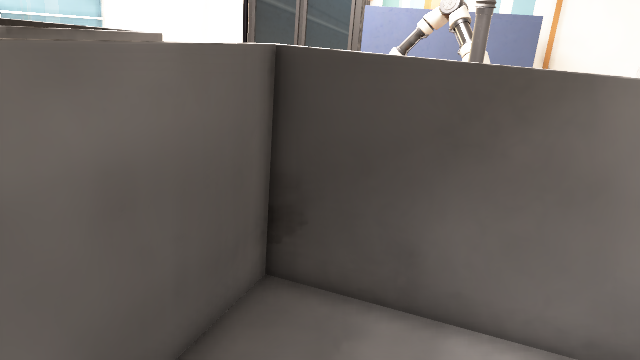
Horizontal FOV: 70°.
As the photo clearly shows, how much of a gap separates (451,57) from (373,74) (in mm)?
2990

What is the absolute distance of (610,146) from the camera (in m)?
0.420

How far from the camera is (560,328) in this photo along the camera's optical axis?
0.479 m

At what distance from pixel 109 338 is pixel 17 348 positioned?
78 mm

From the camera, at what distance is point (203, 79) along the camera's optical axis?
0.397 meters

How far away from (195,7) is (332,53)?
4.424 meters

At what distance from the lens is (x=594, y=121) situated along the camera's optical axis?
0.419 metres

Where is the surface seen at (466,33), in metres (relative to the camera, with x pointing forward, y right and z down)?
(1.831, 0.583, -0.583)

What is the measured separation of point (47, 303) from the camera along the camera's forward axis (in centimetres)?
28.7

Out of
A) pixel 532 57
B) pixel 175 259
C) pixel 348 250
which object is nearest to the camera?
pixel 175 259

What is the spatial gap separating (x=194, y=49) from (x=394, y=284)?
0.336 m

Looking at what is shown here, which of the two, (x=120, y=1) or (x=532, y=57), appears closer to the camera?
(x=532, y=57)

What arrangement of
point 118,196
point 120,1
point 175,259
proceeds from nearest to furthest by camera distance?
1. point 118,196
2. point 175,259
3. point 120,1

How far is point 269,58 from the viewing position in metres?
0.503

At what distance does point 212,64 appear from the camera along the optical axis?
1.330 feet

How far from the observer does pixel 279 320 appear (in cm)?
50.6

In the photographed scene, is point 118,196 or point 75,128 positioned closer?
point 75,128

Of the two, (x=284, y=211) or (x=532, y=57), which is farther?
(x=532, y=57)

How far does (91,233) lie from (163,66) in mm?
132

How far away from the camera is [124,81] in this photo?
1.028 ft

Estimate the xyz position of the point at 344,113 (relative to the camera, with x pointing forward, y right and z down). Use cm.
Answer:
(50.3, 2.7, -7.3)

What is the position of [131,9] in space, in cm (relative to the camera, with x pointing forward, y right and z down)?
(371.0, -152.0, -137.4)

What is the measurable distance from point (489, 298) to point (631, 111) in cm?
22.9
